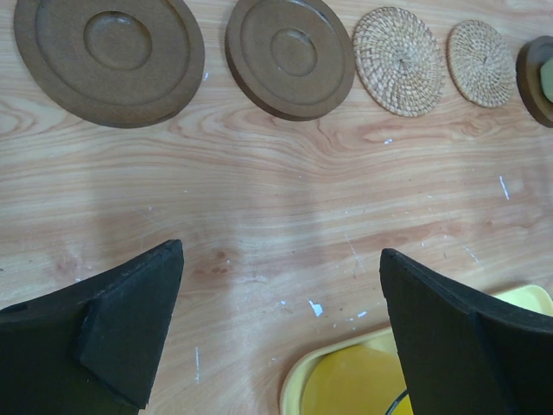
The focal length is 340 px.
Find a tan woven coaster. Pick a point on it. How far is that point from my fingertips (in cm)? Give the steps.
Where the fingertips would meet: at (280, 252), depth ≈ 14.9 cm
Tan woven coaster: at (480, 60), depth ≈ 35.6 cm
Ahead = object depth - fingertip depth = 35.6 - 14.9 = 20.7 cm
Right of the fingertips ≈ 21.3 cm
Down from the fingertips ≈ -17.8 cm
Total distance = √(ahead² + right² + down²) = √(20.7² + 21.3² + (-17.8)²) = 34.6 cm
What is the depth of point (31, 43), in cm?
19.5
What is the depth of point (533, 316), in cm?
7.7
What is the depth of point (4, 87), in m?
0.196
